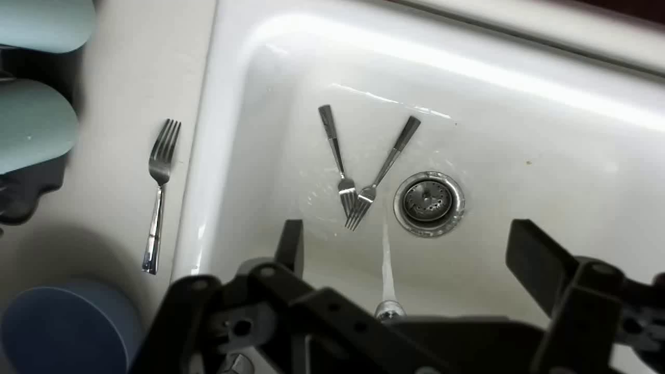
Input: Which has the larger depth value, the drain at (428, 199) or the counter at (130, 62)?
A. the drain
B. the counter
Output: A.
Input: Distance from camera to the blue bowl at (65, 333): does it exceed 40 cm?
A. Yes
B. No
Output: A.
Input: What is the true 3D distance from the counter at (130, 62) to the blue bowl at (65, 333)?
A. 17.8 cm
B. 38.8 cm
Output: B.
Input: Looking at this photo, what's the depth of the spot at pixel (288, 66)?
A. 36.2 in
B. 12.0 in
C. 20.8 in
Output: C.
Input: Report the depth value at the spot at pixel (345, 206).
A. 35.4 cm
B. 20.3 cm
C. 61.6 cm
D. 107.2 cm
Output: C.
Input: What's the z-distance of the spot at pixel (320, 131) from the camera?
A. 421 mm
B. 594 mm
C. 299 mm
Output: B.
